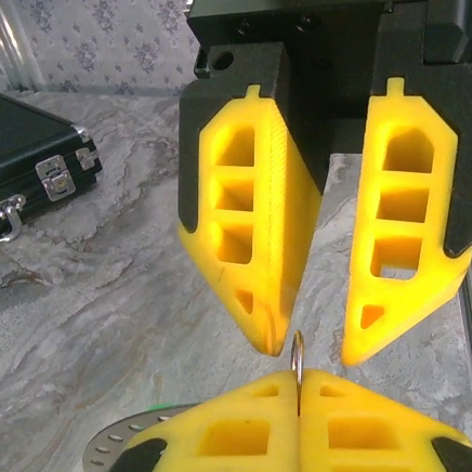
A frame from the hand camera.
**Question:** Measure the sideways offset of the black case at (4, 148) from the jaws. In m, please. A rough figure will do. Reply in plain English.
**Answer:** Roughly 0.27 m left for the black case.

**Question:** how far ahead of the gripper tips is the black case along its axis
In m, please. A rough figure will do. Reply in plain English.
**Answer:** Something like 0.32 m.

